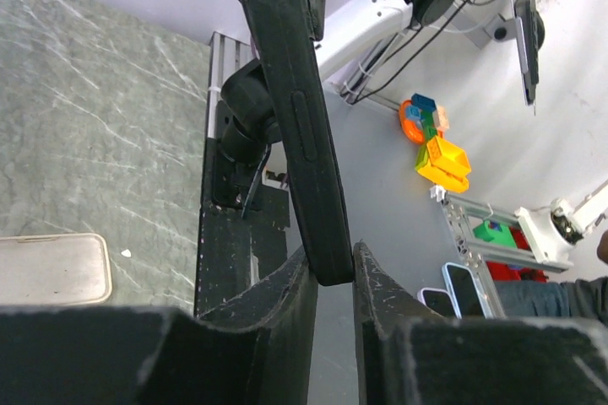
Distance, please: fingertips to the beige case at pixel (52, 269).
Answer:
13.5 in
